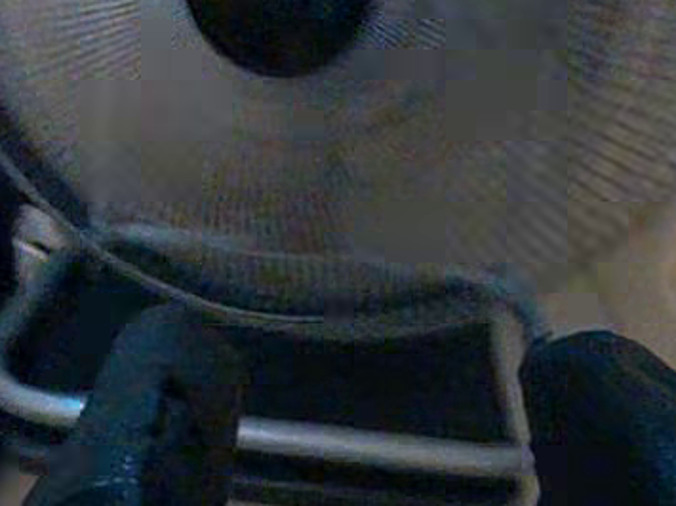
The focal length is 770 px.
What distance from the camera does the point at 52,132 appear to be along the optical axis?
415 mm

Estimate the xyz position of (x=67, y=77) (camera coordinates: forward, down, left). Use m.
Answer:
(0.395, -0.090, 0.138)

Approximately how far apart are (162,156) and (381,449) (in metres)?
0.200

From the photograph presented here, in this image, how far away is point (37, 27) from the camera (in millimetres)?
382

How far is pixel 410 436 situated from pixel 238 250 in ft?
0.473

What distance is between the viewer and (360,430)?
0.438 metres

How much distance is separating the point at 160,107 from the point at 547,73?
0.185 m

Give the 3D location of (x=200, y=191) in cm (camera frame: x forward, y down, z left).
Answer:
(41.3, -3.3, 7.3)

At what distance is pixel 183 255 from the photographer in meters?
0.425

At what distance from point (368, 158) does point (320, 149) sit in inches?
0.98

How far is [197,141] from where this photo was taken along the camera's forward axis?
0.380 meters

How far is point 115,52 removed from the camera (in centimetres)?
39.0

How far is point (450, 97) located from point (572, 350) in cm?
29.6

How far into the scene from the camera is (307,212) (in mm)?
421

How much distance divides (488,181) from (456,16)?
0.089 meters

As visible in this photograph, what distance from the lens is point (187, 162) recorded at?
1.294 ft

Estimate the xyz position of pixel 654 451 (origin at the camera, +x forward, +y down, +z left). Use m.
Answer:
(0.072, 0.019, -0.030)

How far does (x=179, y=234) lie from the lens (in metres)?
0.433
